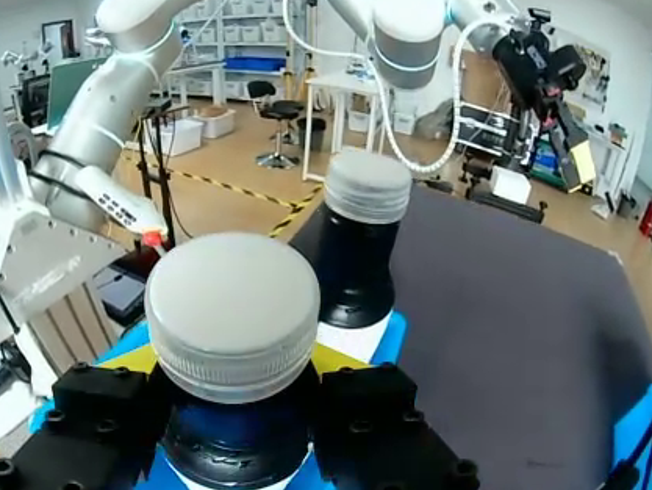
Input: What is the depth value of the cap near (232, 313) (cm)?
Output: 7.1
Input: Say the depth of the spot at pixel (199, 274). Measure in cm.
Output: 7.6
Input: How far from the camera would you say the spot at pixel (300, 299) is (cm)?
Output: 7.7
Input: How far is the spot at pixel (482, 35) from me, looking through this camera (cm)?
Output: 31.9
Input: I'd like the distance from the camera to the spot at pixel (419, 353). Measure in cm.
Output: 31.7
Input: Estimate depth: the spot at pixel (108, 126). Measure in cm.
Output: 39.5
